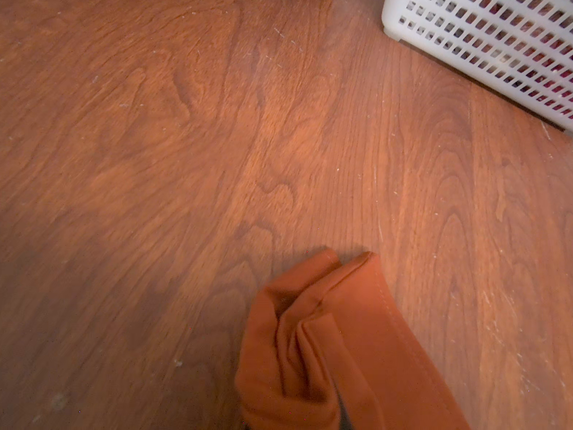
[request] I need the depth offset of the spot at pixel (537, 89) relative to the spot at pixel (129, 265), please.
[reply] ~11.1 cm
[request] please estimate depth for the spot at pixel (281, 20)
[reply] ~22.9 cm
[request] Next, the distance between the spot at pixel (129, 265) and the spot at pixel (537, 89).
[reply] ~38.3 cm
[request] Of the two, the spot at pixel (463, 225) and the spot at pixel (224, 328), which is closest to the camera?
[reply] the spot at pixel (224, 328)
